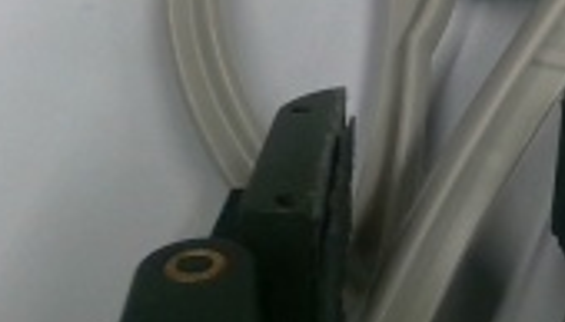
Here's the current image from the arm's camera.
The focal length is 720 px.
<question>Range to the point at (187, 303)?</question>
<answer>6.7 cm</answer>
<question>Tell which is farther away: the point at (530, 84) or the point at (410, 41).</question>
<answer>The point at (410, 41)</answer>
<question>Give me the range from the camera to the point at (503, 227).</question>
<answer>11.9 cm</answer>
<question>How far from the camera would you say the point at (121, 257) is?</question>
<answer>12.9 cm</answer>
<question>Work out how far the point at (274, 310) is from the camera's viewpoint.</question>
<answer>7.6 cm</answer>
<question>Say the depth of the point at (324, 257).</question>
<answer>7.7 cm</answer>
<question>Between the point at (187, 303) and the point at (121, 257), how far is it?</question>
<answer>6.6 cm</answer>
